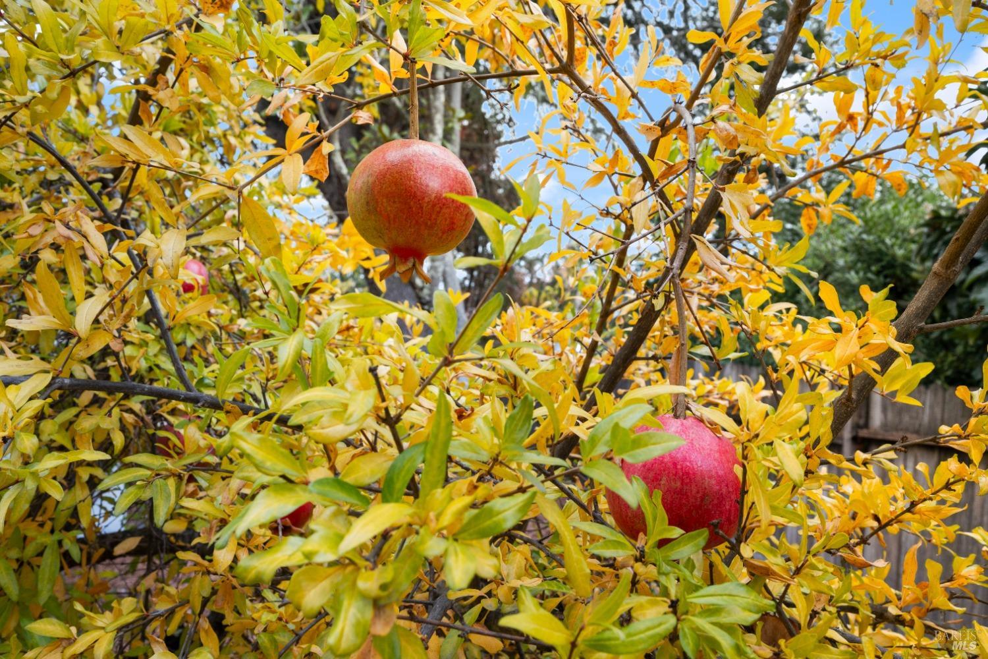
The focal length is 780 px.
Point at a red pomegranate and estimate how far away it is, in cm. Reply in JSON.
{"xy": [410, 203], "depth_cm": 57.0}
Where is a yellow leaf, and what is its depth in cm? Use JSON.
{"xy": [567, 546], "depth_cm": 43.4}
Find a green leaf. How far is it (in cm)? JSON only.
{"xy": [377, 308], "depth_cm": 40.8}
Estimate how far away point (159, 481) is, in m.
0.669
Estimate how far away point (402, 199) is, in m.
0.570
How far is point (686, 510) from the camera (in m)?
0.509
